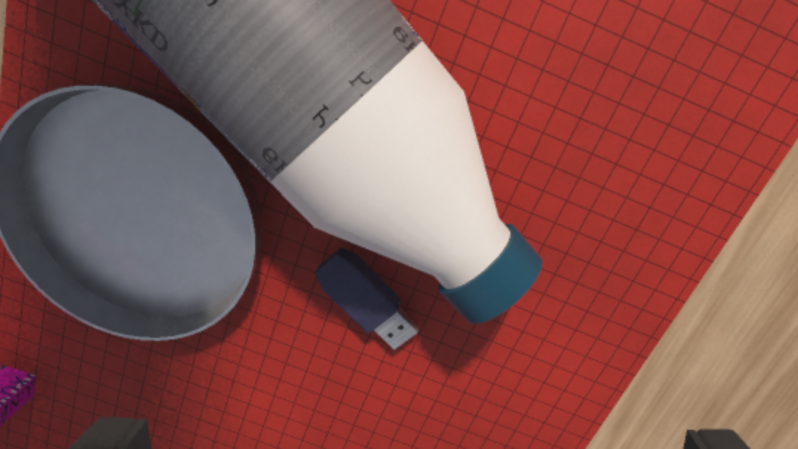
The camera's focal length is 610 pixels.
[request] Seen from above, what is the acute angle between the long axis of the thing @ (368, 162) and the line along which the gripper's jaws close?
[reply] 47 degrees
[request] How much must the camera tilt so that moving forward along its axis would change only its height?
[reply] 23 degrees
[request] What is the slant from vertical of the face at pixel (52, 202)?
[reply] 90 degrees
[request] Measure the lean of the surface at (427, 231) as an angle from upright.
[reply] 66 degrees
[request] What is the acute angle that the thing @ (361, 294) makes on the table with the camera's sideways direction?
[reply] 47 degrees
